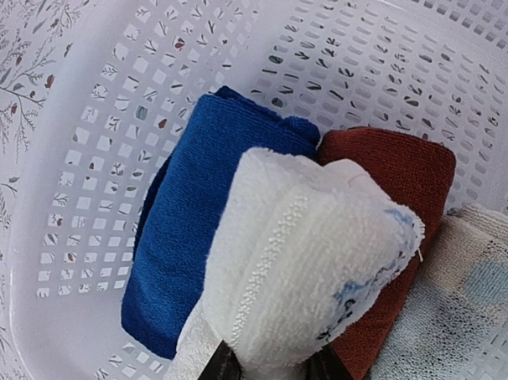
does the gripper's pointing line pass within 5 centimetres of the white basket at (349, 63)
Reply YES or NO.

NO

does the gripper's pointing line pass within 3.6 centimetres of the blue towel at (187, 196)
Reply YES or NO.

NO

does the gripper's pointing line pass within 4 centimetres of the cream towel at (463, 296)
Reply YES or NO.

NO

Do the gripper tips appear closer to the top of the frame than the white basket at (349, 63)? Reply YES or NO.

NO.

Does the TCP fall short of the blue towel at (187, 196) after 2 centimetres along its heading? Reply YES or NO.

YES

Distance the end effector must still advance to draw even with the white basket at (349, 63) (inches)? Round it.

I'd say 5 inches.

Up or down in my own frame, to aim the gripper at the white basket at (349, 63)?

Move up.

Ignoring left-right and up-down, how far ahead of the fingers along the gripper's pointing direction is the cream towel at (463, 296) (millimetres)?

Around 9 millimetres forward.

